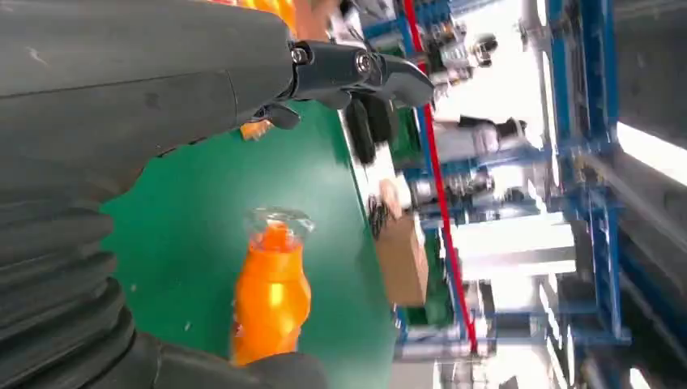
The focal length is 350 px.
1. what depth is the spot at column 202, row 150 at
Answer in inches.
about 16 in
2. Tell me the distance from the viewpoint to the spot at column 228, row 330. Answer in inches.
about 15 in
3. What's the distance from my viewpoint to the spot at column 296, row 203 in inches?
about 24 in
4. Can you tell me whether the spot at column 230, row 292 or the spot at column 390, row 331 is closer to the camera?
the spot at column 230, row 292
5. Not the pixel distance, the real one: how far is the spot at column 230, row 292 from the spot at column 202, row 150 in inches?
about 7 in
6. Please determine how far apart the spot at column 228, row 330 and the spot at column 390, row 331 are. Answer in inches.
about 26 in
